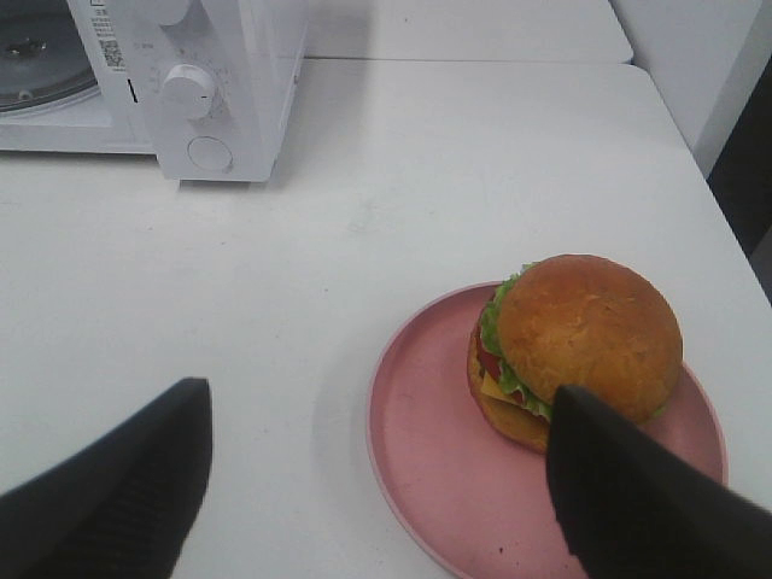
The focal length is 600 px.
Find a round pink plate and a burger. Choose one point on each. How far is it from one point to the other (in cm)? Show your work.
Round pink plate: pixel (434, 448), depth ~ 36.9 cm
Burger: pixel (579, 345), depth ~ 31.0 cm
Offset across the image ~ 9.9 cm
Depth offset = 36.9 - 31.0 = 5.9 cm
Straight-line distance = sqrt(offset across the image**2 + depth offset**2) = sqrt(9.9**2 + 5.9**2) = 11.5 cm
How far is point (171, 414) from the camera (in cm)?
9.7
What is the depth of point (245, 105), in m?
0.473
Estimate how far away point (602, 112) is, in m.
0.623
